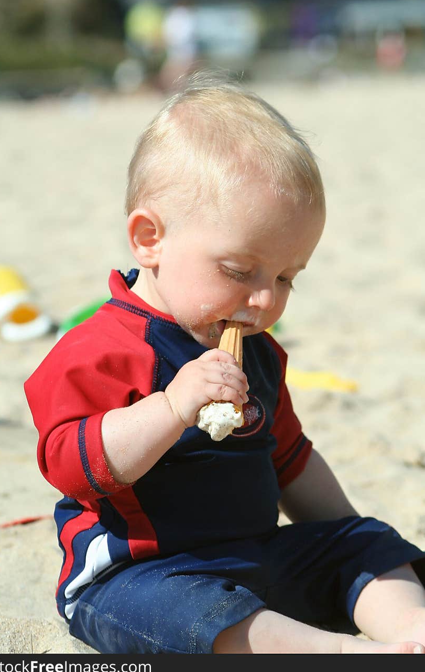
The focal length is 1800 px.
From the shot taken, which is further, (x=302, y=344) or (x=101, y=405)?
(x=302, y=344)

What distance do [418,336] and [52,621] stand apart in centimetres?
450

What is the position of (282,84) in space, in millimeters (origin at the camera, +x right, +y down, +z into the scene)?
(1667, -5960, 42652)

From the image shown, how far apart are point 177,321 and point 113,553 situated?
0.51m

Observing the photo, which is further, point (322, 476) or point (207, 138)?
point (322, 476)

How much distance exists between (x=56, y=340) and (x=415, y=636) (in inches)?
180

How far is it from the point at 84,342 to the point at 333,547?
0.84 meters

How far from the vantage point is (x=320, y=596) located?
4.10 metres

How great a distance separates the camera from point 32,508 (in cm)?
510

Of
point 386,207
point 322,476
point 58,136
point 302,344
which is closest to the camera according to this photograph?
point 322,476

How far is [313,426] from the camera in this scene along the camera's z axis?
6220 millimetres

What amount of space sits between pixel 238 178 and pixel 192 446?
587 millimetres

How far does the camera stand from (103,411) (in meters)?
3.57

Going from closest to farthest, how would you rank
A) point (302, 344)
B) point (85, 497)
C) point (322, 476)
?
point (85, 497) → point (322, 476) → point (302, 344)

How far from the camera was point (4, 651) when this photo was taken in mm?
3747

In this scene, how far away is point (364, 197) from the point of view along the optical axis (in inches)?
595

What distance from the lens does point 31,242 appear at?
475 inches

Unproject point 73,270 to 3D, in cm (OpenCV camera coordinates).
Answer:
(-81, -38, 1051)

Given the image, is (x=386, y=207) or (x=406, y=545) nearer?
(x=406, y=545)

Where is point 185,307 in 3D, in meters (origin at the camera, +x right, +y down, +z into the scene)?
(-0.06, -0.06, 3.74)

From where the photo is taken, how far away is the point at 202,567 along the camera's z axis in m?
3.72

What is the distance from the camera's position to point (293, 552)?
4065 mm

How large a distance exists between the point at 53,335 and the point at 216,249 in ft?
15.2
